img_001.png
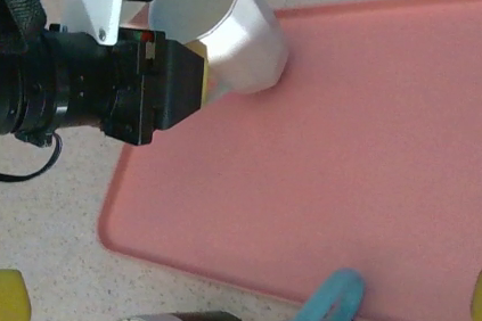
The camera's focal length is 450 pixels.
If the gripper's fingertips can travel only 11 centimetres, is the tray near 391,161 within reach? Nope
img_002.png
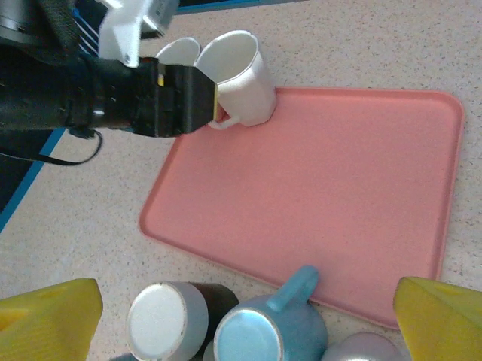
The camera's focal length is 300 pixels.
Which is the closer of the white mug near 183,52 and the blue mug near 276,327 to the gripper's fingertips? blue mug
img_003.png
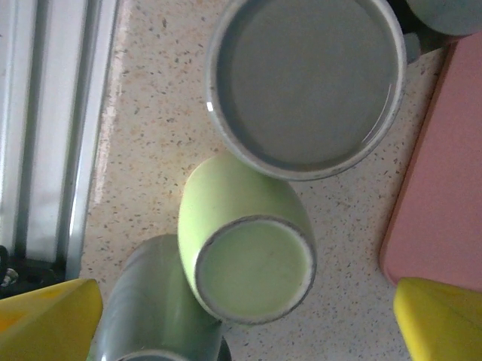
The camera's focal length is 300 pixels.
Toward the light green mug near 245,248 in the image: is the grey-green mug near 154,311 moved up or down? up
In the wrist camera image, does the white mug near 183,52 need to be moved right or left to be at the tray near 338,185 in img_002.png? right
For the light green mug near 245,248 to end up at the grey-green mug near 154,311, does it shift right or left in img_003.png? left
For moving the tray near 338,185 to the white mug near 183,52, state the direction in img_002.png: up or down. up
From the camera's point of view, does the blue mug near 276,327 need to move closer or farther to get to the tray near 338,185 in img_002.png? farther
